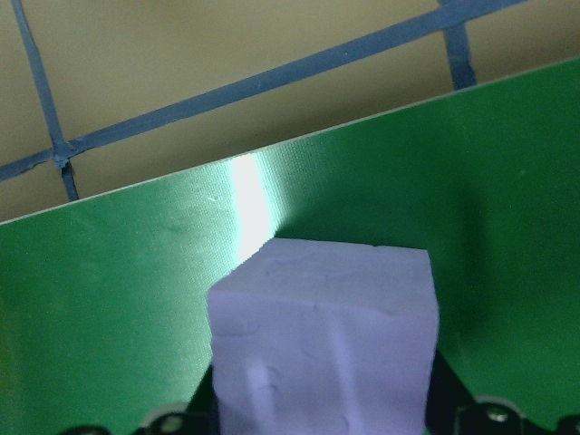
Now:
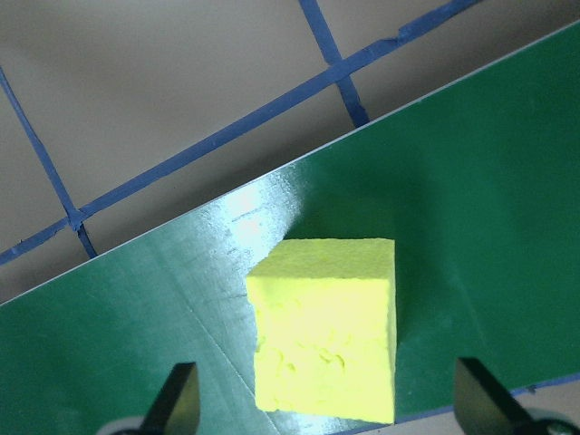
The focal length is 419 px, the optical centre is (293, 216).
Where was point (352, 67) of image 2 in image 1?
[472, 12]
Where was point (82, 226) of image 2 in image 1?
[68, 163]
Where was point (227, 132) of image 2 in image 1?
[280, 74]
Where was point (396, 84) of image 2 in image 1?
[527, 46]
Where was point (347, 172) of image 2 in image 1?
[469, 141]
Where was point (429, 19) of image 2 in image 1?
out of view
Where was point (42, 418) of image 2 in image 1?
out of view
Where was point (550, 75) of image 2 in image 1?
out of view
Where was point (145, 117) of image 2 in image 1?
[176, 36]
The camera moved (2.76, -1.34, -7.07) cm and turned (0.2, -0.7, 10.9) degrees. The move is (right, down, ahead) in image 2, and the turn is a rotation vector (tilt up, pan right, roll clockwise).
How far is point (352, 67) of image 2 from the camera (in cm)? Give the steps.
Same point in image 1: (472, 12)
Lens distortion: small
Without the rotation = (472, 12) rotated by (-0.2, 0.7, -10.9) degrees = (436, -18)
Parallax in y = -18 - 67 = -85 px
Pixels from centre = -18 - 216 = -234 px
Depth = (focal length * move down - pixels from centre * move ahead) / parallax = (419 * (-1.34) - (-234) * (-7.07)) / (-85) = (-561.46 - 1654.38) / (-85) = -2215.84 / (-85) = 26.1 cm
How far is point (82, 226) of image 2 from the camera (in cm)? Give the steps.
Same point in image 1: (68, 163)
Lens distortion: small
Without the rotation = (68, 163) rotated by (-0.2, 0.7, -10.9) degrees = (69, 208)
Parallax in y = 208 - 226 = -18 px
Pixels from centre = 208 - 216 = -8 px
Depth = (focal length * move down - pixels from centre * move ahead) / parallax = (419 * (-1.34) - (-8) * (-7.07)) / (-18) = (-561.46 - 56.56) / (-18) = -618.02 / (-18) = 34.3 cm
